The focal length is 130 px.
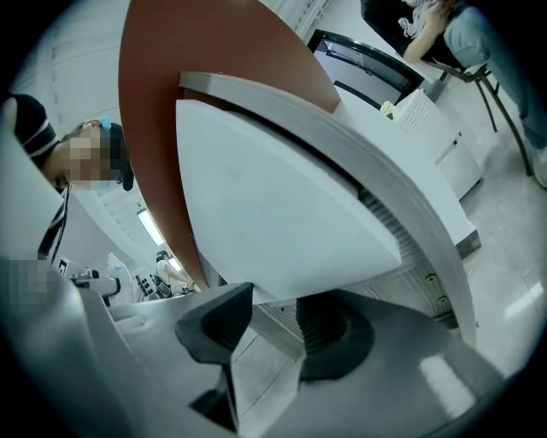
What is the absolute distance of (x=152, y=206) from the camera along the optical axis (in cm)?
11.1

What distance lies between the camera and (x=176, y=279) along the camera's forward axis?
4.395 feet

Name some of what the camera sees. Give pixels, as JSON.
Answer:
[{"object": "white panel", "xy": [273, 213]}]
